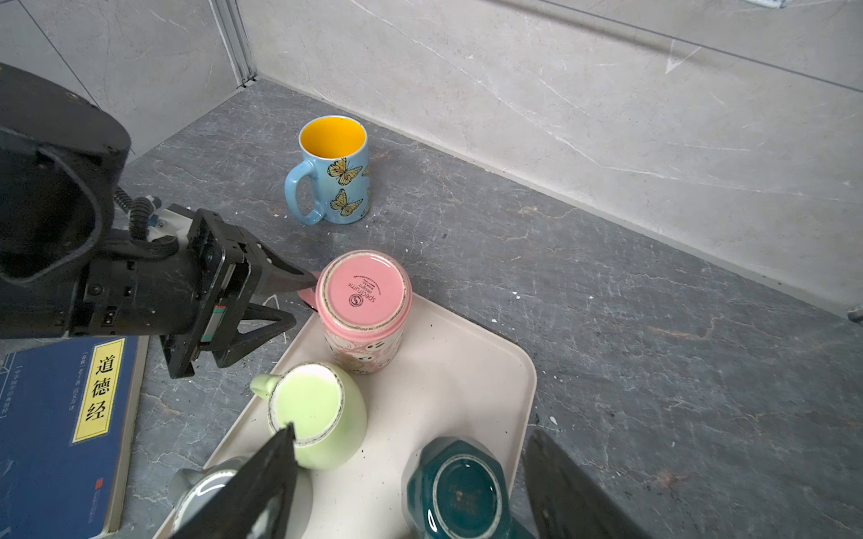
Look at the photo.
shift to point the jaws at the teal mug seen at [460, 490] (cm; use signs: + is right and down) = [2.9, 12.8]
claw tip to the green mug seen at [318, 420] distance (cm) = 15.8
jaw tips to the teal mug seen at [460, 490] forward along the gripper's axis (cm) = 5.8
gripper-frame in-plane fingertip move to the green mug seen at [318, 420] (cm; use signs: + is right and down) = [-7.4, 10.6]
